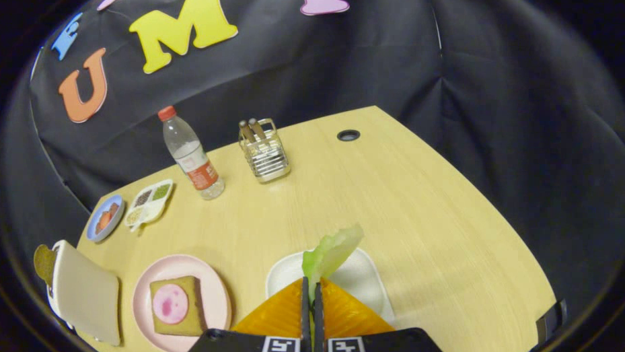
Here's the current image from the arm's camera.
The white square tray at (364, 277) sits 22.4 cm from the camera.
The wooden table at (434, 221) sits 27.0 cm from the camera.
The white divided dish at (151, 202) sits 43.9 cm from the camera.
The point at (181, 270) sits 26.6 cm from the camera.
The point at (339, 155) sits 46.0 cm from the camera.
